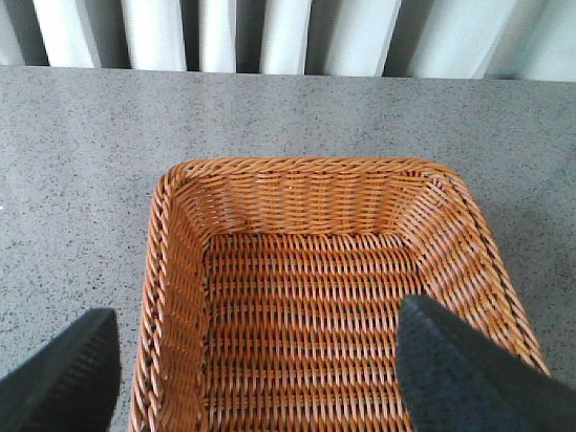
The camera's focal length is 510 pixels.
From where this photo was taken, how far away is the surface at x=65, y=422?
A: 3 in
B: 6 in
A: 3 in

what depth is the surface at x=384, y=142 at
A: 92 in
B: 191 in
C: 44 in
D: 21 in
D: 21 in

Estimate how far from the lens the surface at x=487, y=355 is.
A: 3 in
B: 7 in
A: 3 in

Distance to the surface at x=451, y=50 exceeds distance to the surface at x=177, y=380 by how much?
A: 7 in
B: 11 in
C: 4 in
B: 11 in

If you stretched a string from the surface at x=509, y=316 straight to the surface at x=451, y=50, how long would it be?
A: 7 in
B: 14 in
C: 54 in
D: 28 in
B: 14 in

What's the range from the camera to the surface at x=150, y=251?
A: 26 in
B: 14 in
B: 14 in

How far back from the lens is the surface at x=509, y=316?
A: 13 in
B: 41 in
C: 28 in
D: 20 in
A: 13 in

